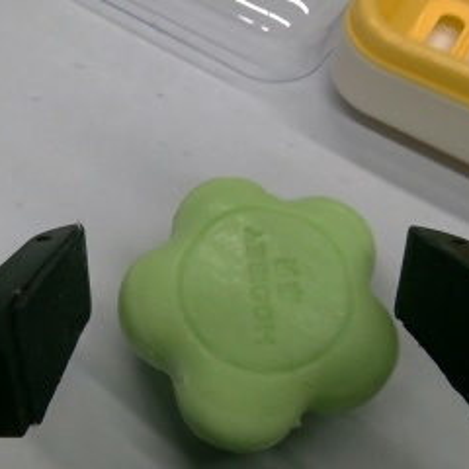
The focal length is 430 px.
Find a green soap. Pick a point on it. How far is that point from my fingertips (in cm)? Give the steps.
Where the fingertips would meet: pixel (240, 259), depth ≈ 11.2 cm
Green soap: pixel (255, 317), depth ≈ 9.0 cm
Forward = object depth - fingertip depth = 9.0 - 11.2 = -2.2 cm
Right of the fingertips ≈ 0.1 cm
Down from the fingertips ≈ 1.1 cm
Straight-line distance = √(forward² + right² + down²) = √((-2.2)² + 0.1² + 1.1²) = 2.5 cm
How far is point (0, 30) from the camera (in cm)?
17.7
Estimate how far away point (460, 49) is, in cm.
16.4
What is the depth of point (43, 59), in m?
0.170
